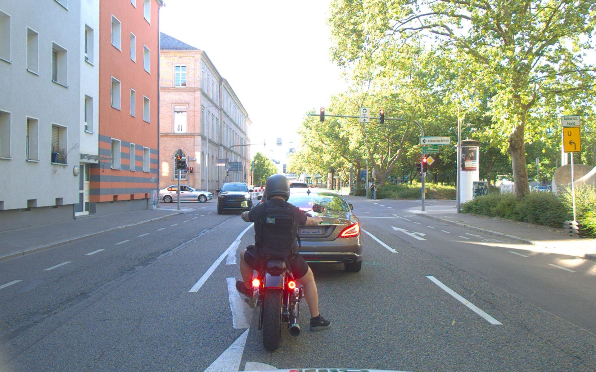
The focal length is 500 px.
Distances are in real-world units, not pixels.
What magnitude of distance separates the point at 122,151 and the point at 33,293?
60.0 ft

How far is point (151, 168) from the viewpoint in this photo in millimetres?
29784

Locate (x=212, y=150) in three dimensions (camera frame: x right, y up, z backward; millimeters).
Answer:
(-10001, 3449, -55365)

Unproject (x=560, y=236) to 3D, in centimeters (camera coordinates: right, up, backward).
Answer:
(768, -153, -1495)

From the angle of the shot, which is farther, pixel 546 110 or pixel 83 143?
pixel 546 110

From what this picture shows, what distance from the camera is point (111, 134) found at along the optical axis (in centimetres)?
2313

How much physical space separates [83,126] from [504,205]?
17.7 metres

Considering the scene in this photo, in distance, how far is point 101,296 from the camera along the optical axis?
278 inches

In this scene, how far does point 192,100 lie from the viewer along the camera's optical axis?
48.2 m

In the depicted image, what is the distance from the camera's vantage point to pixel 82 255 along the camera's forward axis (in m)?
11.2

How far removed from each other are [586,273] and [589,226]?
6202 millimetres

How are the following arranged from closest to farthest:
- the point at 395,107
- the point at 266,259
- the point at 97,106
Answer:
the point at 266,259
the point at 97,106
the point at 395,107

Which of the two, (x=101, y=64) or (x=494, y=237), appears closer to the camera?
(x=494, y=237)

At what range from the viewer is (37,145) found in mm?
16553

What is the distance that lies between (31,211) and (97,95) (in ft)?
22.7

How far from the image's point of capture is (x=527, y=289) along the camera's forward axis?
301 inches

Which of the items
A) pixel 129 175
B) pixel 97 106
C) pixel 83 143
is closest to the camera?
pixel 83 143

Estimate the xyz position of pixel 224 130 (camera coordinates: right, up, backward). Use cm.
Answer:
(-991, 630, -6327)

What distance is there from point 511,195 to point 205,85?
36.5 m

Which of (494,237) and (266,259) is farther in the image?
(494,237)

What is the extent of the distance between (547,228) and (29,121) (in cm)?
1776

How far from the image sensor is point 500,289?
7.63 metres

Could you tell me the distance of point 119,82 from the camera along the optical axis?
79.4 feet
